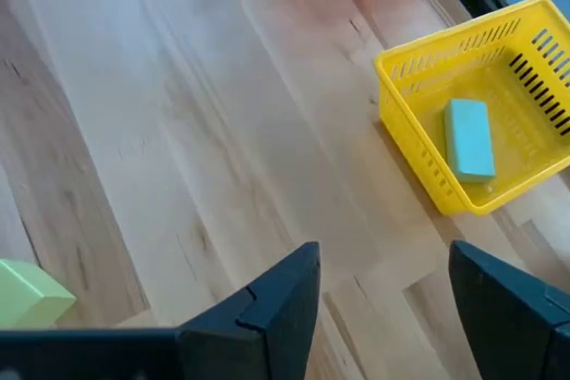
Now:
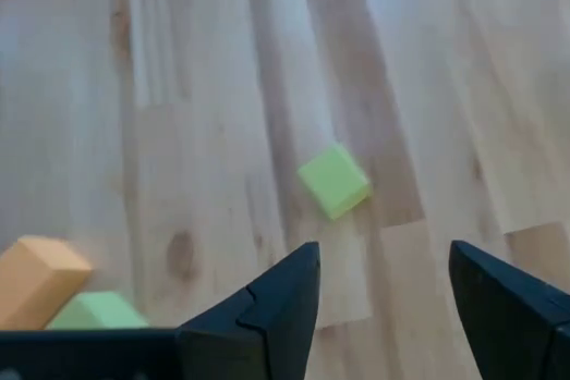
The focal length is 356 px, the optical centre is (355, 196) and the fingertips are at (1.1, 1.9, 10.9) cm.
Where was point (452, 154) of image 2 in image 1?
[175, 228]
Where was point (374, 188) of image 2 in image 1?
[84, 289]
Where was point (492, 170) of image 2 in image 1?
[219, 236]
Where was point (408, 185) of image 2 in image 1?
[126, 275]
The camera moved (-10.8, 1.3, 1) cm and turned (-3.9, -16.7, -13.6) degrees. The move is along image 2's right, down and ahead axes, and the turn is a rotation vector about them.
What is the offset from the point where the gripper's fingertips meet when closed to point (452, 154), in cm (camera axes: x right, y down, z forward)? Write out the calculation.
Match in image 1: (175, 228)
Lens distortion: small
Corrected for the turn = (175, 228) rotated by (3.9, 16.7, 13.6) degrees = (291, 174)
Disparity in x = 291 − 452 = -161 px
Pixels from centre = 291 − 355 = -64 px
Depth = (focal length × move right − pixels from centre × move ahead) ÷ disparity = (356 × (-10.8) − (-64) × 1) ÷ (-161) = (-3844.8 − (-64)) ÷ (-161) = -3780.8 ÷ (-161) = 23.5 cm
Right of the camera = (x − centre x) × depth ÷ focal length = (452 − 355) × 23.5 ÷ 356 = 6.4 cm
Down from the camera = (y − centre y) × depth ÷ focal length = (154 − 196) × 23.5 ÷ 356 = -2.8 cm
From the fingertips = (right, down, depth) − fingertips = (6.4, -2.8, 23.5) − (1.1, 1.9, 10.9) = (5.3, -4.7, 12.6) cm
If I closed now, would that point be between the fingertips? no
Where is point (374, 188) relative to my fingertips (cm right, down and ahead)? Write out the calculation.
Match in image 1: (84, 289)
Lens distortion: small
Corrected for the turn = (84, 289) rotated by (3.9, 16.7, 13.6) degrees = (214, 207)
Disparity in x = 214 − 374 = -160 px
Pixels from centre = 214 − 355 = -141 px
Depth = (focal length × move right − pixels from centre × move ahead) ÷ disparity = (356 × (-10.8) − (-141) × 1) ÷ (-160) = (-3844.8 − (-141)) ÷ (-160) = -3703.8 ÷ (-160) = 23.1 cm
Right of the camera = (x − centre x) × depth ÷ focal length = (374 − 355) × 23.1 ÷ 356 = 1.2 cm
Down from the camera = (y − centre y) × depth ÷ focal length = (188 − 196) × 23.1 ÷ 356 = -0.5 cm
From the fingertips = (right, down, depth) − fingertips = (1.2, -0.5, 23.1) − (1.1, 1.9, 10.9) = (0.1, -2.4, 12.2) cm
If I closed now, would that point be between the fingertips? no
